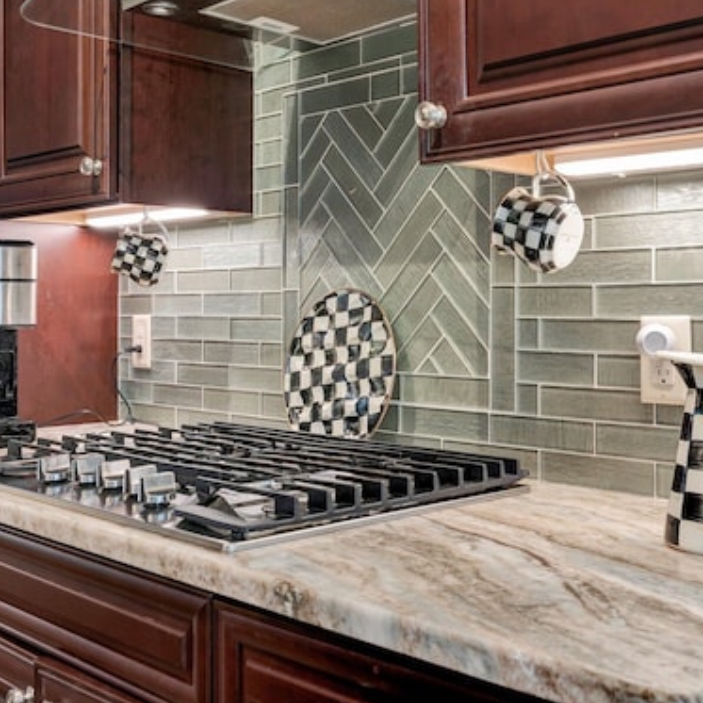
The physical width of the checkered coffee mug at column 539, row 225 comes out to 0.12 metres.
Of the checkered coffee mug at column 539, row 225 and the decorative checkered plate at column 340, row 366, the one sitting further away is the decorative checkered plate.
